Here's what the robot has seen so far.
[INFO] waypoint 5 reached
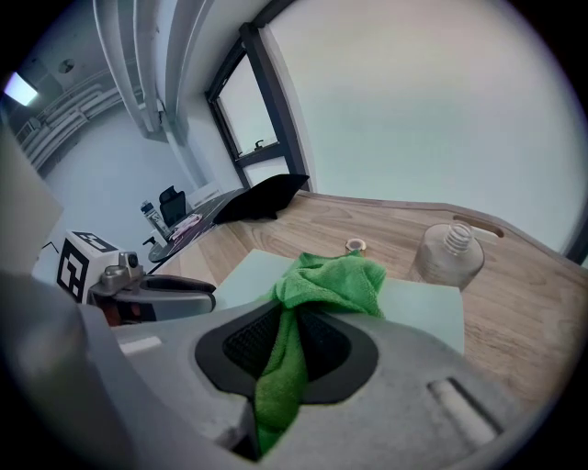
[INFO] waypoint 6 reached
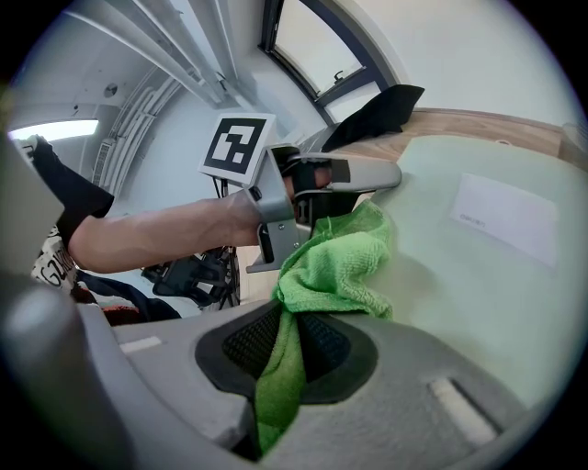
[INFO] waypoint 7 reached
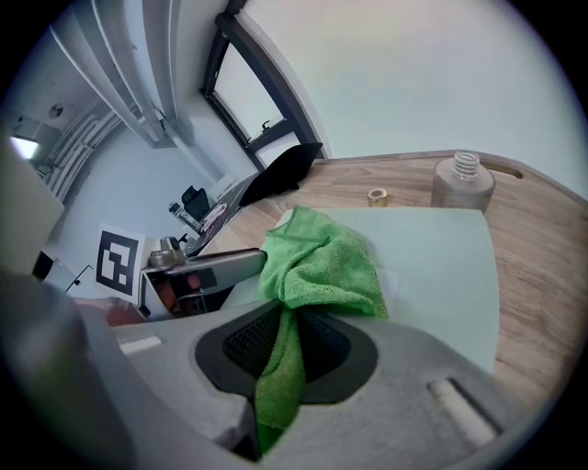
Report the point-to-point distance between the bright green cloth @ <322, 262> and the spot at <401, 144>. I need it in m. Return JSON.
{"answer_m": 0.764}
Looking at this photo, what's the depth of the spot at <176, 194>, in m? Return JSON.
{"answer_m": 1.670}
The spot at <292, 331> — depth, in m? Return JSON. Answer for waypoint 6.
{"answer_m": 0.094}
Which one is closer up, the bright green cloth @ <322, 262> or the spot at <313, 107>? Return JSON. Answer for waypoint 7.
{"answer": "bright green cloth @ <322, 262>"}
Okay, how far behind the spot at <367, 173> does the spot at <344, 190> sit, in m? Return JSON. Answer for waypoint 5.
{"answer_m": 0.167}
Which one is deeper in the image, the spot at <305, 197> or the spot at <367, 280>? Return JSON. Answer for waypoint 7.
{"answer": "spot at <305, 197>"}
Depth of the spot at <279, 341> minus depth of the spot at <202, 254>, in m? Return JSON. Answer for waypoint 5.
{"answer_m": -0.259}
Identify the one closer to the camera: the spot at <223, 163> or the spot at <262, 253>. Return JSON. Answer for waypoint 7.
{"answer": "spot at <262, 253>"}
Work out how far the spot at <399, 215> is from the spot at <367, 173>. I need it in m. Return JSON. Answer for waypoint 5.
{"answer_m": 0.509}
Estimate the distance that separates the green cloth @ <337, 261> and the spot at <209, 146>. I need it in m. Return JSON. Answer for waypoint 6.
{"answer_m": 0.157}
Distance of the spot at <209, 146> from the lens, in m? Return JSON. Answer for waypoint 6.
{"answer_m": 0.113}
